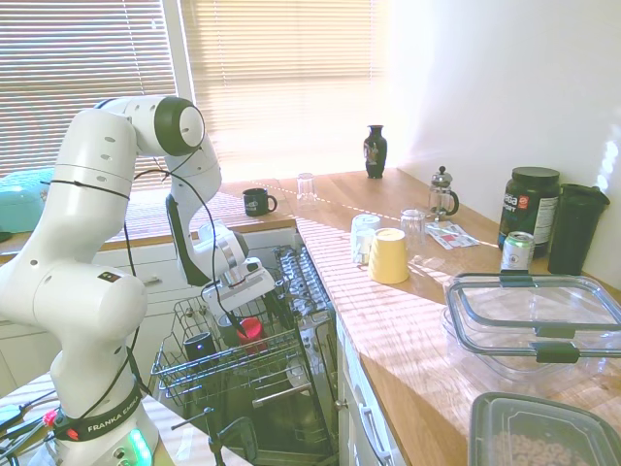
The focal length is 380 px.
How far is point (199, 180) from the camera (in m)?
0.811
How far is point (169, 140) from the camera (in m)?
0.645
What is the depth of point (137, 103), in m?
0.650
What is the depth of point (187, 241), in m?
0.889
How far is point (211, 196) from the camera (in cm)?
85.3
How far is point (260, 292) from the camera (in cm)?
111.3
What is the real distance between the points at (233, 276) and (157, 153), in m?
0.458
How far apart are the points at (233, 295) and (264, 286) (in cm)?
9.2
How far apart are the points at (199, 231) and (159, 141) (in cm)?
42.1
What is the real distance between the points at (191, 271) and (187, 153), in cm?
29.7
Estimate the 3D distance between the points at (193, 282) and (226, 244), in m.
0.124
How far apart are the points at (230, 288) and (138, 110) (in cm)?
57.8
